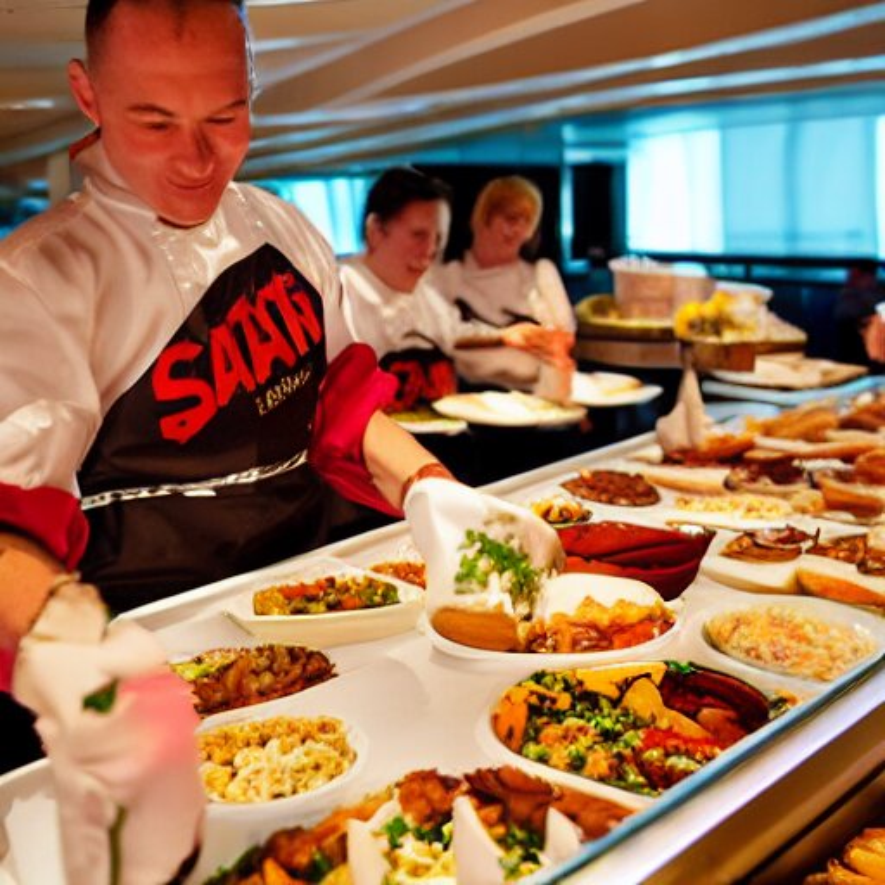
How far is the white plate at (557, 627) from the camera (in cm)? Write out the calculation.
Edges: (427, 623), (679, 610)
Real size ≈ 32.1 cm
Size in the image = √((679 - 427)² + (623 - 610)²) = 252 px
Focal length ≈ 1180 px
Depth = focal length · real size / size in the image = 1180 · 32.1 / 252 = 150.3 cm
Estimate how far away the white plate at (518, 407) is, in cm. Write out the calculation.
Edges: (431, 406), (586, 412)
Real size ≈ 39.0 cm
Size in the image = √((586 - 431)² + (412 - 406)²) = 155 px
Depth = focal length · real size / size in the image = 1180 · 39.0 / 155 = 296.9 cm
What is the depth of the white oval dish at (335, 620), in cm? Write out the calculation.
Edges: (231, 622), (419, 588)
Real size ≈ 25.4 cm
Size in the image = √((419 - 231)² + (622 - 588)²) = 191 px
Depth = focal length · real size / size in the image = 1180 · 25.4 / 191 = 156.9 cm
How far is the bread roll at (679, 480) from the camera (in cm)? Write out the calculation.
Edges: (640, 472), (728, 475)
Real size ≈ 18.7 cm
Size in the image = √((728 - 640)² + (475 - 472)²) = 88 px
Depth = focal length · real size / size in the image = 1180 · 18.7 / 88 = 250.8 cm
